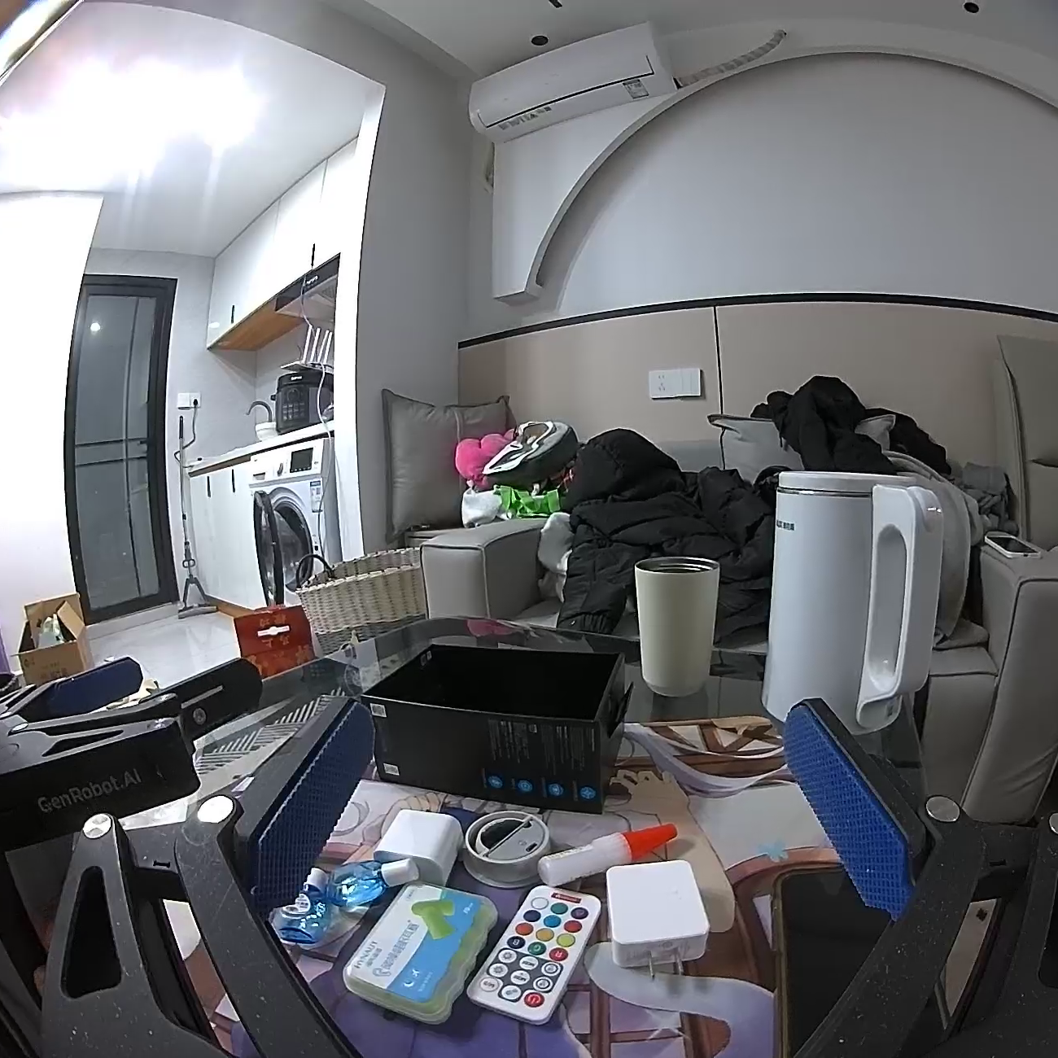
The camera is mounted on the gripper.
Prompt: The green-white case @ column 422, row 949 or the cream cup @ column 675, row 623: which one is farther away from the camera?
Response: the cream cup

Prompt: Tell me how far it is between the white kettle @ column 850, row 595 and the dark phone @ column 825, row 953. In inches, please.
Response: 10.7 inches

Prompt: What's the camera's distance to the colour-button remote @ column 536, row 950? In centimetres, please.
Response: 18.4 centimetres

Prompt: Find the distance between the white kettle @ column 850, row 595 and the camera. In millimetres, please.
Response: 359 millimetres

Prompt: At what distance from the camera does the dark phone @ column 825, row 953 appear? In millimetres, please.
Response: 164 millimetres

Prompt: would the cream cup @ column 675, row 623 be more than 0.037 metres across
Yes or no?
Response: yes

